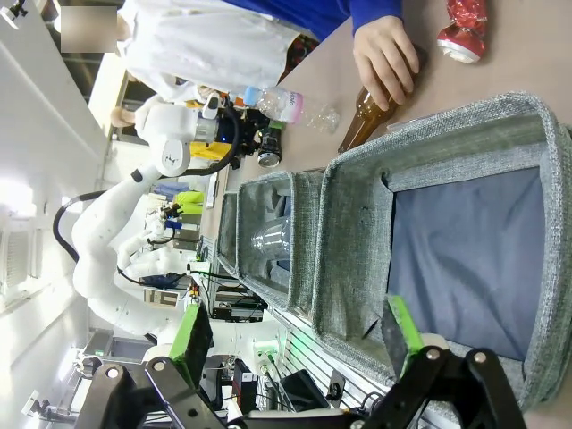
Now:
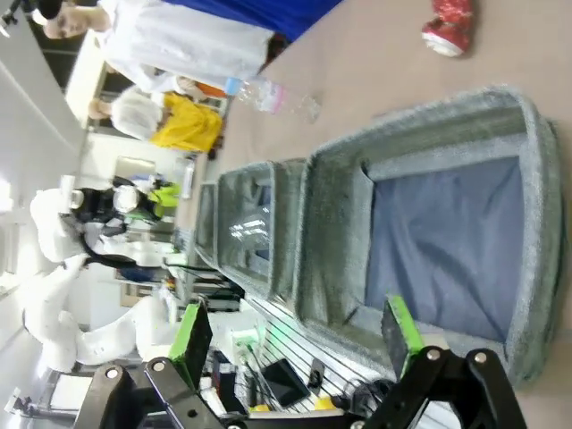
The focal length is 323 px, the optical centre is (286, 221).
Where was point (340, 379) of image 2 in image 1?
[360, 392]
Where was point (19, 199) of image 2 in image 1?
[43, 205]
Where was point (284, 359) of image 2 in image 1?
[304, 370]
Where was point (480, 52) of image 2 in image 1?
[496, 58]
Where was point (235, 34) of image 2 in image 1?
[255, 43]
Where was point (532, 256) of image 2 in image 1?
[551, 274]
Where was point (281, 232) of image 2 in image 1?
[301, 243]
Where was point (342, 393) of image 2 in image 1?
[361, 406]
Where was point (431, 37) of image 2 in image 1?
[447, 43]
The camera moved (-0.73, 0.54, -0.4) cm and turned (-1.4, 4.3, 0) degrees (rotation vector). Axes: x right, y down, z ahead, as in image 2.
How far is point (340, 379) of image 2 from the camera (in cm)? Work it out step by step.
In image 1: (360, 392)
Lens distortion: too large to triangulate
Estimated depth ≈ 63.1 cm
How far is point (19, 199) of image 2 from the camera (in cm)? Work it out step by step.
In image 1: (43, 205)
Lens distortion: too large to triangulate
Estimated depth ≈ 260.3 cm
